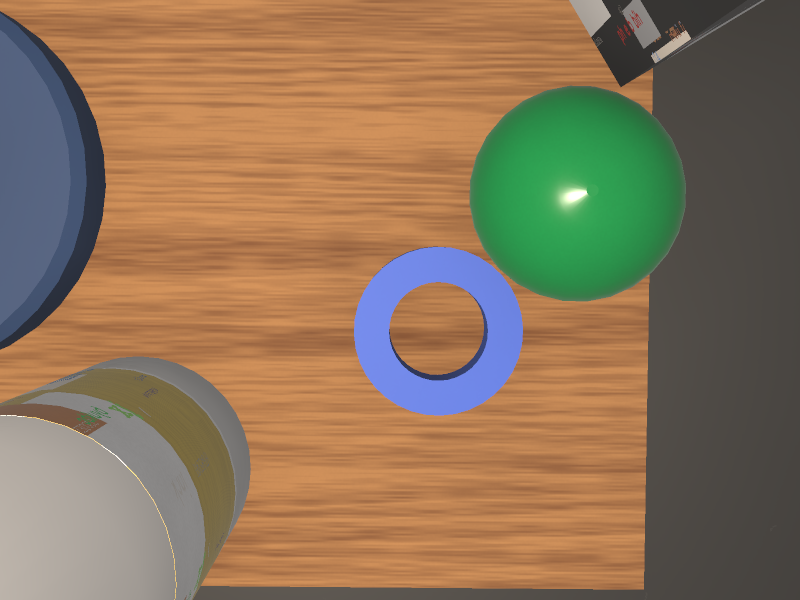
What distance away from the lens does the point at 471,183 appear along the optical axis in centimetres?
40.3

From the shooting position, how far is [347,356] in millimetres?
443

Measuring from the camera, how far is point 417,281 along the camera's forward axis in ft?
1.387

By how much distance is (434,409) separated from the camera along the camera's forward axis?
0.425 metres

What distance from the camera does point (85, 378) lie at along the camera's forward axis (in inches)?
14.60

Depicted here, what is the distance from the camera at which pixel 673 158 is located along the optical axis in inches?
15.31

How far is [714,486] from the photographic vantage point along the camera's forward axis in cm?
44.6

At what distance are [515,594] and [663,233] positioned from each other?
140 millimetres

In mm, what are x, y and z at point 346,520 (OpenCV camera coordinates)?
(-18, 75, 445)

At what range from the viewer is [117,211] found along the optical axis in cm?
44.1

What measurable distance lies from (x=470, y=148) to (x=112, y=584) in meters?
0.230

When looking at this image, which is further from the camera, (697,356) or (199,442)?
(697,356)

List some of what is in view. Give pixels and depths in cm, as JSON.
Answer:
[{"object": "ball", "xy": [577, 193], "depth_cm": 37.4}]

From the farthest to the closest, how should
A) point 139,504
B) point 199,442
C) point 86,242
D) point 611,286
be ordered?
point 86,242 > point 611,286 > point 199,442 > point 139,504

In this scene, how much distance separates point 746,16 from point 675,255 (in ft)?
0.273

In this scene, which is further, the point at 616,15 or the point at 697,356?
the point at 697,356

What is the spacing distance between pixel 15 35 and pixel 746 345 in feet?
0.848

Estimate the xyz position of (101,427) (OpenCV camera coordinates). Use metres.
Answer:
(-0.070, 0.030, 0.307)
